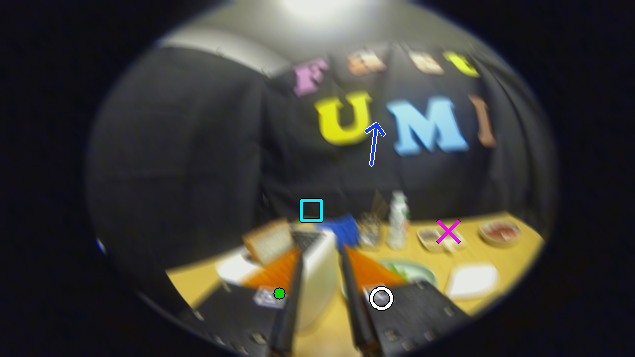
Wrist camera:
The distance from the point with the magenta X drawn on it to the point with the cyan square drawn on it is 72.1 cm.
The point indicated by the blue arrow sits 74.2 cm from the camera.
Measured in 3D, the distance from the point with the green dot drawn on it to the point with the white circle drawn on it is 5.2 cm.
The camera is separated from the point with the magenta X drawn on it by 46.5 cm.
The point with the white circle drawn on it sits 5.6 cm from the camera.
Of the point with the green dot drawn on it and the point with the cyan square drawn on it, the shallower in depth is the point with the green dot drawn on it.
